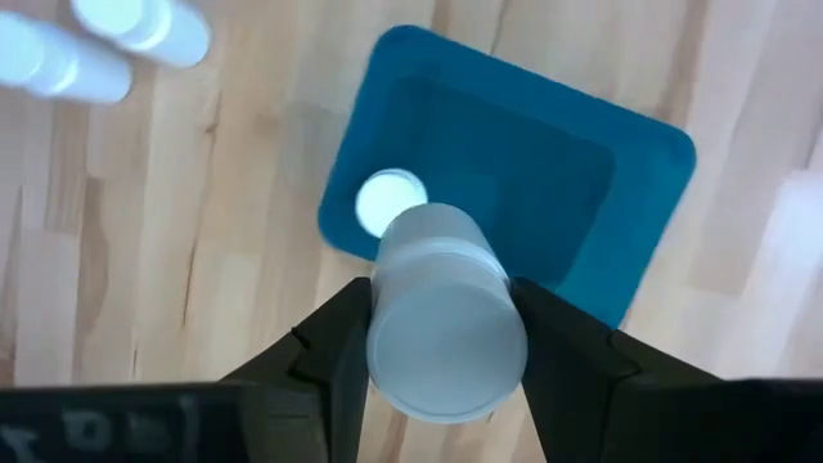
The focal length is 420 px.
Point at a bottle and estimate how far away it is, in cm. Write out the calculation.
Location: (55, 64)
Edge pixels: (50, 97), (70, 33)
Size in pixels = sqrt((70 - 50)^2 + (97 - 33)^2) = 67 px
Physical size ≈ 3.8 cm
Depth = focal length * physical size / size in pixels = 420 * 3.8 / 67 = 23.8 cm
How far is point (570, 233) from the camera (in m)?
0.301
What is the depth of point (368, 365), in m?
0.090
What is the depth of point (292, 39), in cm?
28.2
